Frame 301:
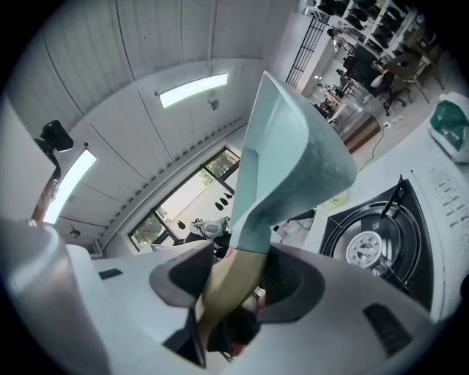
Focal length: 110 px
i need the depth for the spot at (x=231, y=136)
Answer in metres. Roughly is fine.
3.2

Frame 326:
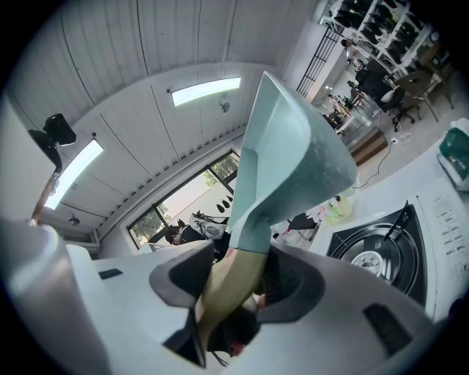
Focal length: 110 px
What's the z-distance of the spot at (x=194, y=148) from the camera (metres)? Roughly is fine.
2.6

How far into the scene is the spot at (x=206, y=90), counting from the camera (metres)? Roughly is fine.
1.3

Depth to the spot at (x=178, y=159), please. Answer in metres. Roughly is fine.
2.5

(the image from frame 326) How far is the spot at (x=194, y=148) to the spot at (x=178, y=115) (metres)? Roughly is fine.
1.0

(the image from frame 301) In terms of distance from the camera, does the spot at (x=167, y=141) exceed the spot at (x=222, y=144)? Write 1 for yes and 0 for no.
0

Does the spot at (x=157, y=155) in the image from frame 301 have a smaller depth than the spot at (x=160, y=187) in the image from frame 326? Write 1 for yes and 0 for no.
1

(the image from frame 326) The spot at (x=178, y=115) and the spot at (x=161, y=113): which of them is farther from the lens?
spot at (x=178, y=115)

